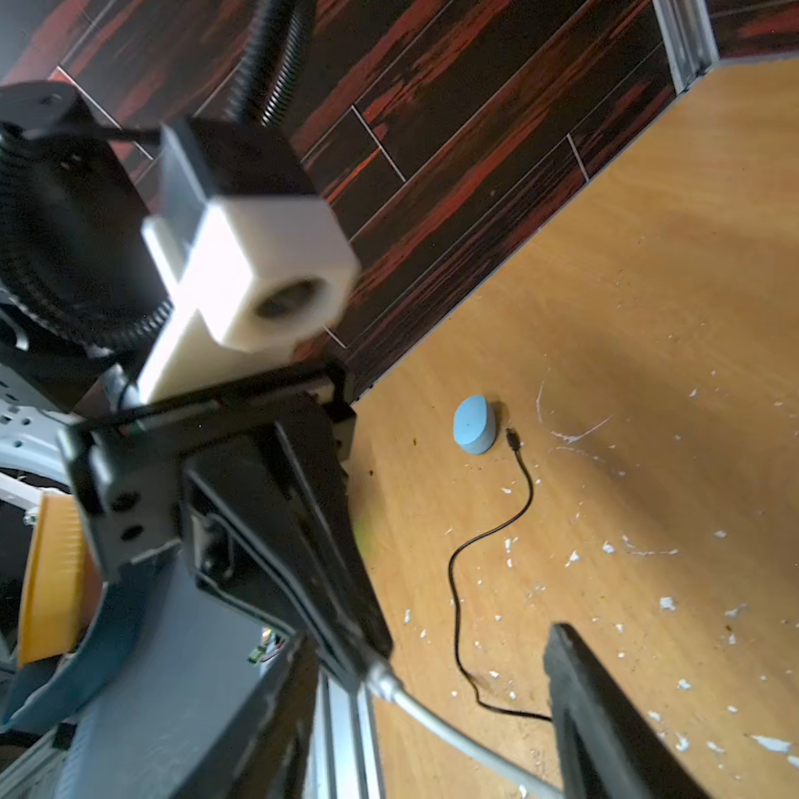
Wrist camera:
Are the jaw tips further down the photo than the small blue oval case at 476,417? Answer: Yes.
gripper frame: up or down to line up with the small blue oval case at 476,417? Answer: Down.
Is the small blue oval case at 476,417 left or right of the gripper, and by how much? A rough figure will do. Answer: Right by 5 centimetres.
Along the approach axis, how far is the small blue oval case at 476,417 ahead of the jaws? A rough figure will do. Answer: 33 centimetres.
